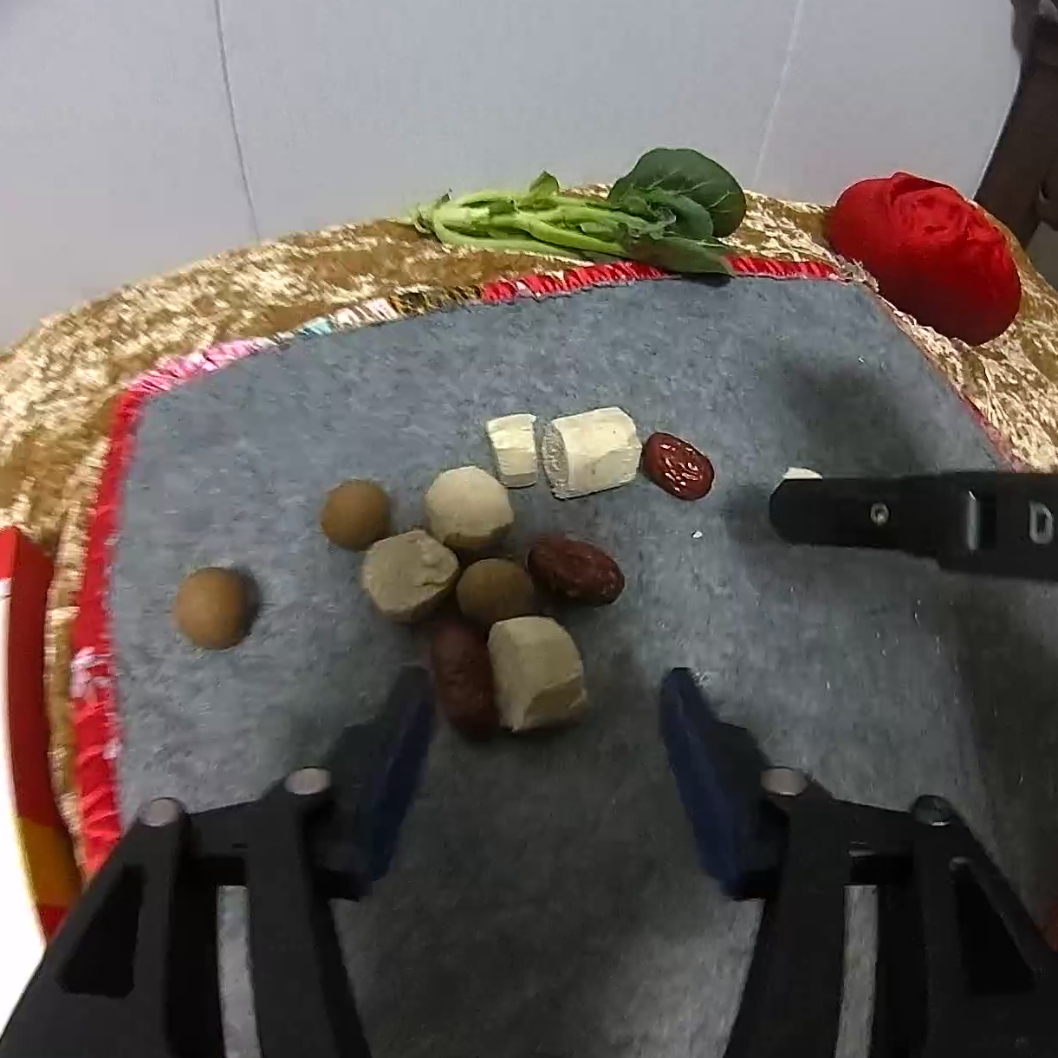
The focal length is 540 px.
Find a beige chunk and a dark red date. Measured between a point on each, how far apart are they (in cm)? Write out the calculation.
Beige chunk: pixel (536, 673), depth ≈ 12.8 cm
Dark red date: pixel (463, 678), depth ≈ 13.5 cm
Difference across the image ≈ 2.0 cm
Depth difference = 13.5 - 12.8 = 0.7 cm
Total distance = √(difference across the image² + depth difference²) = √(2.0² + 0.7²) = 2.1 cm
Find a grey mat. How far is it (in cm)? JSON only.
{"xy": [814, 370], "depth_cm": 22.7}
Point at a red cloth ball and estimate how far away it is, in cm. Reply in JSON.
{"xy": [931, 253], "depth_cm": 25.4}
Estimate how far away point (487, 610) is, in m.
0.144
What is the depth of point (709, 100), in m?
0.276
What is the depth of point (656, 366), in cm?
21.3
